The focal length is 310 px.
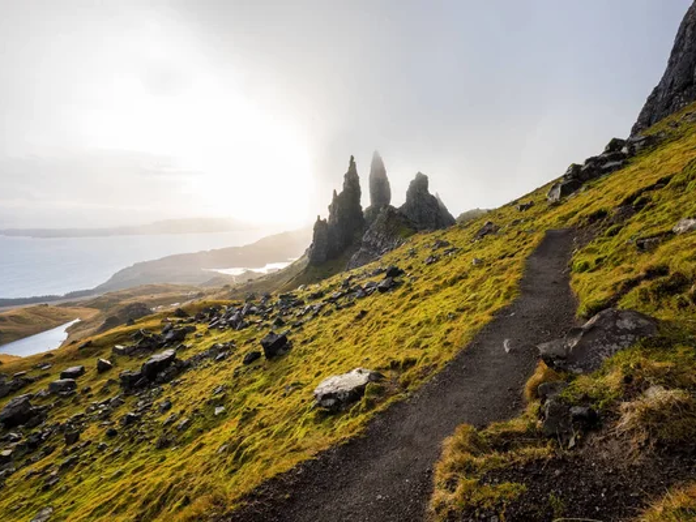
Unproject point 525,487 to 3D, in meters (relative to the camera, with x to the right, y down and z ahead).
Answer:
(5.08, 6.45, 8.47)

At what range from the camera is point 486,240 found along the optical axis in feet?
161

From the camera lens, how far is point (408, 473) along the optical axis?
1191 centimetres

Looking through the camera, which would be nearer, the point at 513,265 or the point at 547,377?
the point at 547,377

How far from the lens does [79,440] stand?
3676cm

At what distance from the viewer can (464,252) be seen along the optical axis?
49.4 metres

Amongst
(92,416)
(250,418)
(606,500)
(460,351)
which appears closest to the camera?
(606,500)

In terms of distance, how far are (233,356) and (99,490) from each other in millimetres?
20582

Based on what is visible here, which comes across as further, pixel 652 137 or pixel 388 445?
pixel 652 137

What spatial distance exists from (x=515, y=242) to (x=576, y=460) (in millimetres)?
36143

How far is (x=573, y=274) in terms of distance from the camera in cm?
2350

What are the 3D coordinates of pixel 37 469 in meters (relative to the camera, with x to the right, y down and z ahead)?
(-32.06, 21.65, 33.82)

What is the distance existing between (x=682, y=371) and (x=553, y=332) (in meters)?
8.94

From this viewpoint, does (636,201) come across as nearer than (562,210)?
Yes

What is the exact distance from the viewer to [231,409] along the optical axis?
29.8 metres

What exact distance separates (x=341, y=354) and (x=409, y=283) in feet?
61.0

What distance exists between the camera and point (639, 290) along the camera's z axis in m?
14.2

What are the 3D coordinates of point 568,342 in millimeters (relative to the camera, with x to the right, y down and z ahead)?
(9750, 3601, 12989)

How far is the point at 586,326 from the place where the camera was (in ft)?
42.2

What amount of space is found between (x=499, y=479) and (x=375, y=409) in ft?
28.1

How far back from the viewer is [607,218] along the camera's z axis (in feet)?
96.3

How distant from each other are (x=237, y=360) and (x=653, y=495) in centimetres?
4314

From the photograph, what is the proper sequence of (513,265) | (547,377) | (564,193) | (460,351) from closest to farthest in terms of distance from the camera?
(547,377) < (460,351) < (513,265) < (564,193)
